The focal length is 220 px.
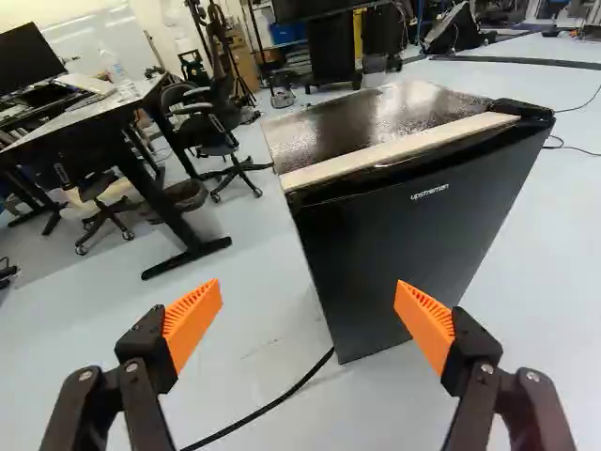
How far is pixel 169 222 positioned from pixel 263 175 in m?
1.112

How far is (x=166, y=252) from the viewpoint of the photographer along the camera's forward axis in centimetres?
151.8

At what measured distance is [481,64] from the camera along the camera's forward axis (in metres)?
3.349

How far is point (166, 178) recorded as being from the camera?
8.068ft

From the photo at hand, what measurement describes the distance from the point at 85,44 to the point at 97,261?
274.8cm

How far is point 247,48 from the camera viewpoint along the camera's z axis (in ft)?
12.772

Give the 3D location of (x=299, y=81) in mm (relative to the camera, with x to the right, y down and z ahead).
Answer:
(-199, -2769, 3999)

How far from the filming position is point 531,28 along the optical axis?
179.40 inches

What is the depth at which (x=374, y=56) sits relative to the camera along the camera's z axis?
3.262 m

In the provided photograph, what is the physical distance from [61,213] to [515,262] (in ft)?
12.285

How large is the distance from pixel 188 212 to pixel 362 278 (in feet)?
3.830

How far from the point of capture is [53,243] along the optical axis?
1.859m

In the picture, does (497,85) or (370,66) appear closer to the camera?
(497,85)

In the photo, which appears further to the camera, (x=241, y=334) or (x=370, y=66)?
(x=370, y=66)

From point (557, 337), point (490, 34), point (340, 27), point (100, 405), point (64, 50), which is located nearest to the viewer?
point (100, 405)

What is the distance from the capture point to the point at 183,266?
139.9 cm

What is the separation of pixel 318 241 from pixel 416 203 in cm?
18.3

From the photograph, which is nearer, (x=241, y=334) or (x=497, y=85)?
(x=241, y=334)

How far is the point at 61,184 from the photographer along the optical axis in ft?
3.845

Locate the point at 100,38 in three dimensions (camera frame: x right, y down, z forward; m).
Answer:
(-2.460, -2.309, 2.473)

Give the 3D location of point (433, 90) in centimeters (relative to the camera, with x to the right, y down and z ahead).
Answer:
(30.1, -35.3, 54.0)

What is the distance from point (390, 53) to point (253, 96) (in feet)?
8.006

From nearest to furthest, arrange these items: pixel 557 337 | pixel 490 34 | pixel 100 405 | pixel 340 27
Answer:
pixel 100 405
pixel 557 337
pixel 340 27
pixel 490 34
